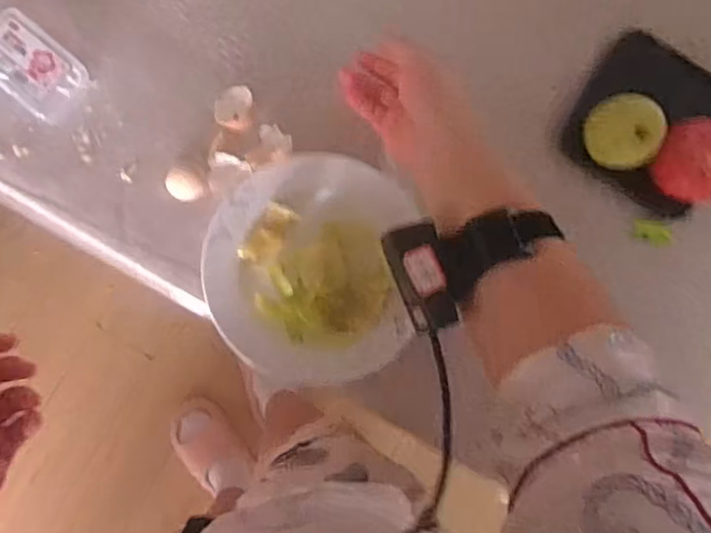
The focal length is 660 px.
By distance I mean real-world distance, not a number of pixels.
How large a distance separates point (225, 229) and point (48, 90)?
188mm

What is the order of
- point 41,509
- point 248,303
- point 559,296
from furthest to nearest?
1. point 41,509
2. point 248,303
3. point 559,296

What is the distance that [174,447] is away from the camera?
4.135 feet

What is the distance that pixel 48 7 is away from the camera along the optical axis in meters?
0.58

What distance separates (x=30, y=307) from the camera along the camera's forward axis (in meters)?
1.26

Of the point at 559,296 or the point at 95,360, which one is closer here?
the point at 559,296

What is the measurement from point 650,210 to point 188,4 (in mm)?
475

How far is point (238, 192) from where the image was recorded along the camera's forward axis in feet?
1.87

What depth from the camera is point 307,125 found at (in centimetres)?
62.6

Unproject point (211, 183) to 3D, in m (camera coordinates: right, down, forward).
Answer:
(-0.127, -0.073, 0.576)

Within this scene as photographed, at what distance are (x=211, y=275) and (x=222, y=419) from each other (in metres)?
0.76

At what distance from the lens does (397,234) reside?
43.1 centimetres

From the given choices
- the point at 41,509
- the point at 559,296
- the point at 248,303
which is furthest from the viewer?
the point at 41,509

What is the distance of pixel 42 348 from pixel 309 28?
93.6 cm

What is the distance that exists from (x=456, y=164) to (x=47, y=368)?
107.7 centimetres

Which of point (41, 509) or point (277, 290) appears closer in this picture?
point (277, 290)

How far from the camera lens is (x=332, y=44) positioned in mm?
631

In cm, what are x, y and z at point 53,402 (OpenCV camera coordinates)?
(-58.4, 26.4, 124.5)

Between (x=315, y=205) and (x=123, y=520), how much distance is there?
95.1 centimetres

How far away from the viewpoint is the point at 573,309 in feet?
1.40

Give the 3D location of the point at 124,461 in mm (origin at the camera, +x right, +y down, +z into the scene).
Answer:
(-451, 380, 1263)

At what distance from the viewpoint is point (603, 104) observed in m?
0.60

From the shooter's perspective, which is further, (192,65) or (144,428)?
(144,428)
